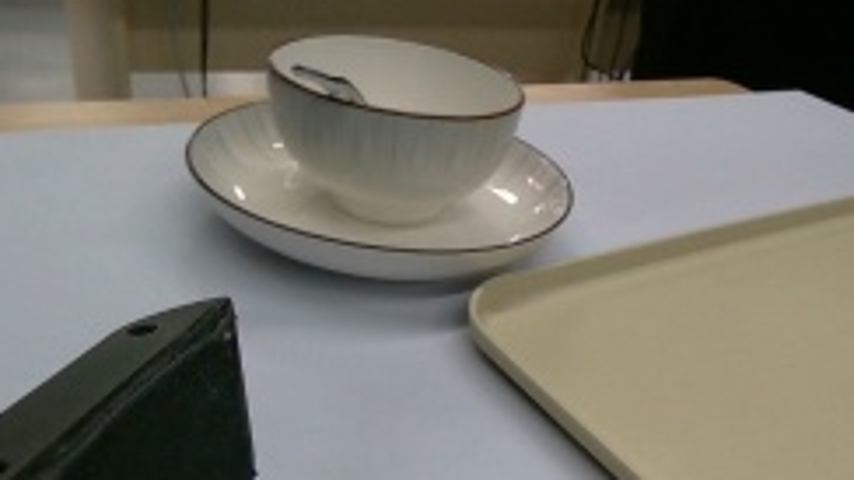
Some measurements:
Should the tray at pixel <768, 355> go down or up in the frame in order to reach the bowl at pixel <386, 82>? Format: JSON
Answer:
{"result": "up"}
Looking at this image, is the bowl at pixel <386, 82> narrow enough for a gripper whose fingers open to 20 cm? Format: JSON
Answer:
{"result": true}
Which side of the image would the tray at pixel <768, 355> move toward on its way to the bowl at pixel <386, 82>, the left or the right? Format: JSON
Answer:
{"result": "left"}
